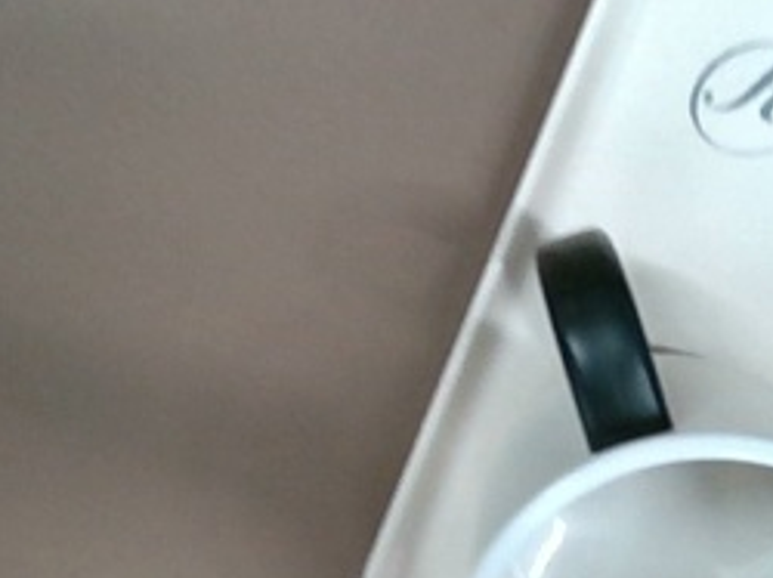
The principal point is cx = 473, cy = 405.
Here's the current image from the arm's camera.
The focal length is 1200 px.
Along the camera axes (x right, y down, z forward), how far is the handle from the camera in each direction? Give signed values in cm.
(2.2, -1.8, 21.9)
